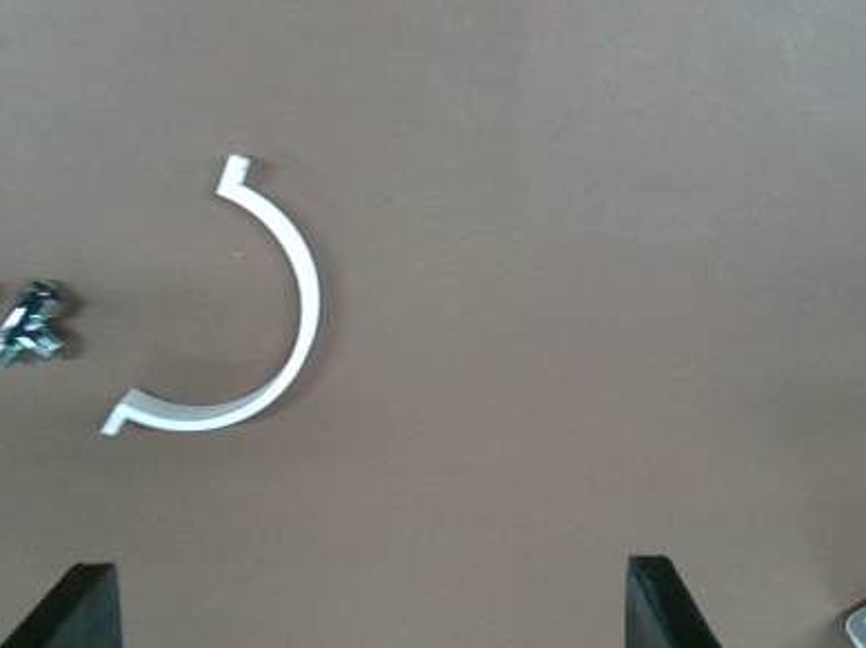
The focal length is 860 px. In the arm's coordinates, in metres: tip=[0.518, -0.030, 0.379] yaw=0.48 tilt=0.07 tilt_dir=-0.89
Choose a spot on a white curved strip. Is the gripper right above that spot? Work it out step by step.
White curved strip: at (141, 409)
Spot straight below the gripper: (406, 259)
Gap right in the picture ≈ -0.170 m
Gap up in the picture ≈ -0.088 m
Picture right, in the arm's axes = (cos(yaw), sin(yaw)) = (cos(0.48), sin(0.48)) = (0.887, 0.462)
Picture up, in the arm's axes = (-sin(yaw), cos(yaw)) = (-0.462, 0.887)
Move = gap right · picture right + gap up · picture up = -0.170 · (0.887, 0.462) + (-0.088) · (-0.462, 0.887) = (-0.110, -0.157) m
Target = tip + move = (0.518, -0.030) + (-0.110, -0.157) = (0.408, -0.187) m
Length of the move = √((-0.110)² + (-0.157)²) = 0.192 m
Lined up (within 0.02 m)? 0.192 ≥ 0.02, so no
